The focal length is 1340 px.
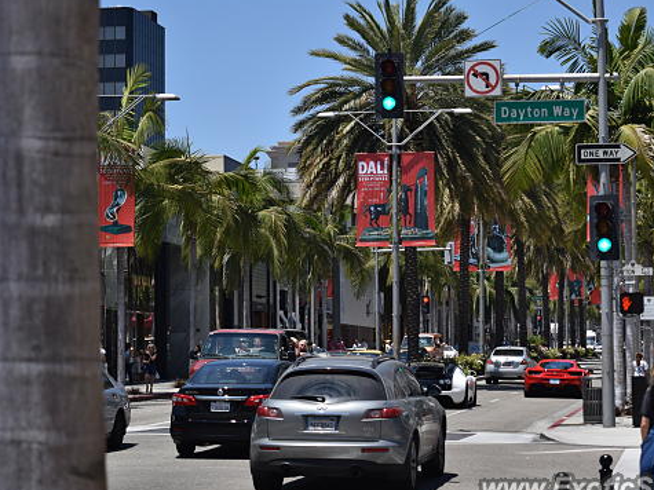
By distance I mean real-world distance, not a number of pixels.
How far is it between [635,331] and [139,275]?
1246 inches

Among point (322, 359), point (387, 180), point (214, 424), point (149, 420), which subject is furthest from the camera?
point (387, 180)

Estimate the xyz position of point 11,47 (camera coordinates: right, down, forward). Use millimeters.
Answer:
(-800, -502, 3436)

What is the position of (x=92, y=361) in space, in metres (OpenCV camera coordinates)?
(-0.61, 0.30, 3.51)

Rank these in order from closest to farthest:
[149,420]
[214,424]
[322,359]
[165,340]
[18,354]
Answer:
1. [18,354]
2. [322,359]
3. [214,424]
4. [149,420]
5. [165,340]

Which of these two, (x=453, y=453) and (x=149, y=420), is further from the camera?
(x=149, y=420)

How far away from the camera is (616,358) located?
3085 cm

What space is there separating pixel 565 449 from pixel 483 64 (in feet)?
23.4

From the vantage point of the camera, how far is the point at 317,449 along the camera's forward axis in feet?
50.2

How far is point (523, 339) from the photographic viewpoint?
69.6 metres

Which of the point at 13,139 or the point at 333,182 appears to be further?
the point at 333,182

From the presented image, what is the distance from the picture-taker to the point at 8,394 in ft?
11.2

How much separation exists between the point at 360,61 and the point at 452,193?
17.7 ft

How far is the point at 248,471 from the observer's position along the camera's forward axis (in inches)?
739

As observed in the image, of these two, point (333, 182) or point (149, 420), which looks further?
point (333, 182)

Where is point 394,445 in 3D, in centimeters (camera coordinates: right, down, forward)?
(77, 228, 1533)

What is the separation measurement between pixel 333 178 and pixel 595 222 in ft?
69.2

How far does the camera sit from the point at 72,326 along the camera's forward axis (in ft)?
11.3

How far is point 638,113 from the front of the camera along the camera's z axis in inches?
1245

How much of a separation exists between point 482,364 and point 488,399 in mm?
16362

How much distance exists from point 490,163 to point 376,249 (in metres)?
27.5

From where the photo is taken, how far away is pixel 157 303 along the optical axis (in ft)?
208

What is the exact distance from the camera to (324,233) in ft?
233
